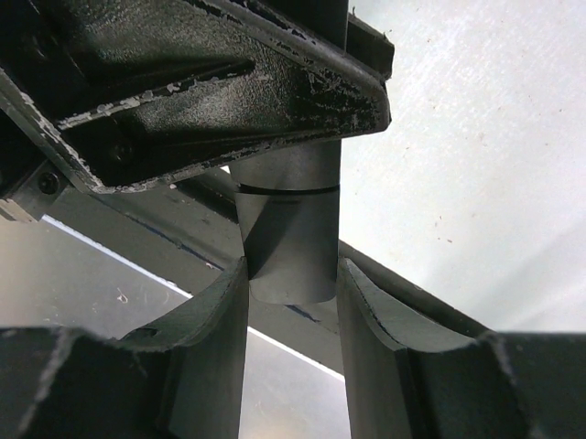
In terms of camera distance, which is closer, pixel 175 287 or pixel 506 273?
pixel 506 273

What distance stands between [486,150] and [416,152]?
48 mm

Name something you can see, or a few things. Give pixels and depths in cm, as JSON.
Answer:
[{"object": "silvery-grey battery", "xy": [287, 228], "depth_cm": 13.3}]

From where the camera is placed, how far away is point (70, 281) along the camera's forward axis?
1.428ft

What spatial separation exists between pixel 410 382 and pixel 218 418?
0.048 m

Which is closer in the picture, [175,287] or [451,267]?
[451,267]

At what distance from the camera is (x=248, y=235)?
0.456 ft

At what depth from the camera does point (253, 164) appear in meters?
0.121

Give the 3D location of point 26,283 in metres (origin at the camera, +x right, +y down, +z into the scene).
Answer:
(-0.354, 0.081, 0.462)

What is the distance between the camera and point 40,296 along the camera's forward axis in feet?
1.545

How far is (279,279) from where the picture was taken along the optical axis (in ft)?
0.470

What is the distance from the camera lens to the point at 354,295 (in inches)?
3.89

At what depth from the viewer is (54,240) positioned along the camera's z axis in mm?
398

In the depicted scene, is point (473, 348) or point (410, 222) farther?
point (410, 222)

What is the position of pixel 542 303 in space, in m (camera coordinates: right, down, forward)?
(0.222, 0.073, 0.320)

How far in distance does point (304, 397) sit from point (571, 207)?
14.79 inches

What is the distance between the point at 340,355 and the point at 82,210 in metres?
0.314

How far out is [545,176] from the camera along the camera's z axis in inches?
10.03
